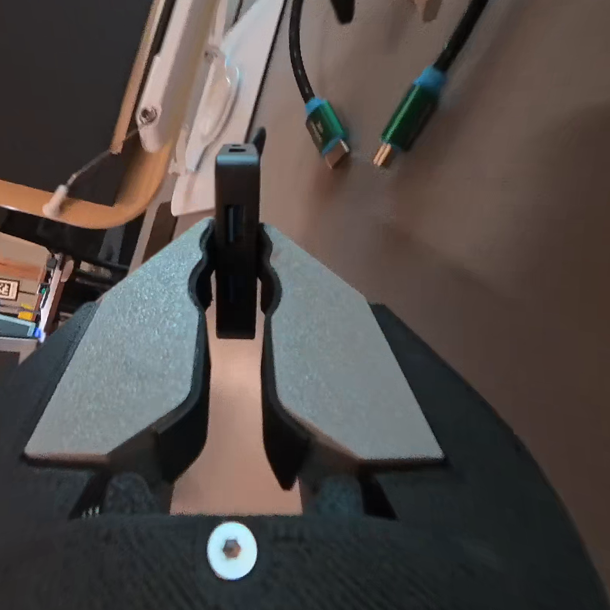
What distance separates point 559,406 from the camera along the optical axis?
128mm

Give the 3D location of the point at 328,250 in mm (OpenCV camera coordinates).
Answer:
(8, -31, 218)

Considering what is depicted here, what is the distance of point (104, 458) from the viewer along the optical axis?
6.2 cm

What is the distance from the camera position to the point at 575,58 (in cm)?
14.2

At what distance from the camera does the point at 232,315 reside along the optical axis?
0.13 meters

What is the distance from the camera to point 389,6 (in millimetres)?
222

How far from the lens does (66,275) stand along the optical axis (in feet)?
5.53

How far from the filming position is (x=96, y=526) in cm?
5.1

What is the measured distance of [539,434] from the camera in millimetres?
130

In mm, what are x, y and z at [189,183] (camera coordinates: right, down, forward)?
(-133, -136, 425)

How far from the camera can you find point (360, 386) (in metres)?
0.08

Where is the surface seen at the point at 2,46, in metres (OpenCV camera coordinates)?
(-0.212, -0.181, 0.235)
